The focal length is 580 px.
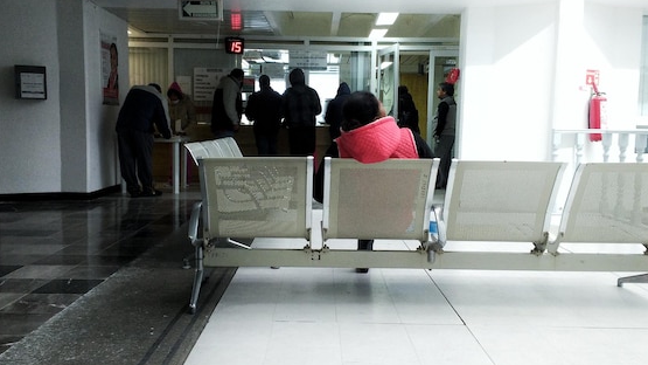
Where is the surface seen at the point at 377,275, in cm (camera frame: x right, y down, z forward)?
(38, 66, 409)

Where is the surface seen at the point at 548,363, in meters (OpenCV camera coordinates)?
(1.01, 0.81, 2.61)

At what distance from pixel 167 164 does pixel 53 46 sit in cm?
275

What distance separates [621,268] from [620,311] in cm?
26

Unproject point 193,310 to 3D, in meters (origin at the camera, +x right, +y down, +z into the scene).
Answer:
(-0.73, 0.71, 3.20)

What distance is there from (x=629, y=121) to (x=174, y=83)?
262 inches

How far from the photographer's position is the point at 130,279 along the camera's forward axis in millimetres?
3892

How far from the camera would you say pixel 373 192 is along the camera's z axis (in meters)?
3.29

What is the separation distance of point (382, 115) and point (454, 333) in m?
1.68

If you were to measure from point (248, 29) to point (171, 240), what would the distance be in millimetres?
5661

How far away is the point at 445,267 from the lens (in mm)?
3362

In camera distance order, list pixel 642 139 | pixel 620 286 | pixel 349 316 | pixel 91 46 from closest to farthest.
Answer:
1. pixel 349 316
2. pixel 620 286
3. pixel 642 139
4. pixel 91 46

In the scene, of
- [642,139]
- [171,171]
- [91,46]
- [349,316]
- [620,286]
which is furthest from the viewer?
[171,171]

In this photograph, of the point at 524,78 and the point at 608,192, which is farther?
the point at 524,78

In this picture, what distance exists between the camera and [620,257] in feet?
11.3

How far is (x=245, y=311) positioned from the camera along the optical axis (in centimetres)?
328

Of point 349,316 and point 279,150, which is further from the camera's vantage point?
point 279,150

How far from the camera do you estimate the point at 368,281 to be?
12.9 ft

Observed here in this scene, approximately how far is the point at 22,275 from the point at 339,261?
2264 mm

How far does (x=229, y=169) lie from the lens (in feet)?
10.7

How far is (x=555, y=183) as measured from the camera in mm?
3322

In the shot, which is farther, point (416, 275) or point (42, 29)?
point (42, 29)

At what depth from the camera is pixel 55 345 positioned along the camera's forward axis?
2.74 meters
